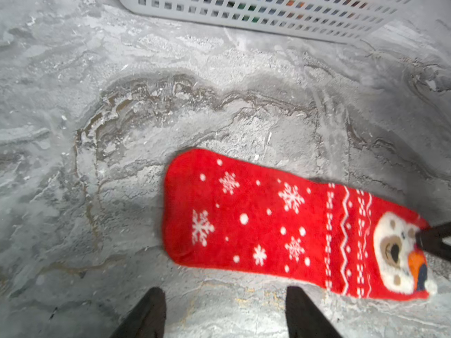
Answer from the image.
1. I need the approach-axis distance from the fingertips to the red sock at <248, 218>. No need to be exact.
It's 8 centimetres.
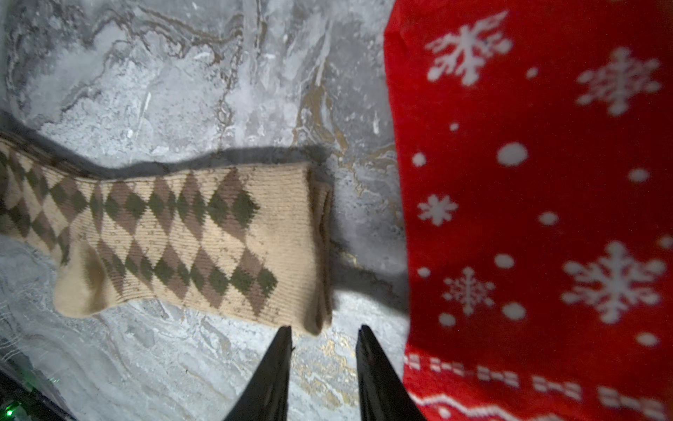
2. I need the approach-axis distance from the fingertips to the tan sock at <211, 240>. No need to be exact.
It's 4 centimetres.
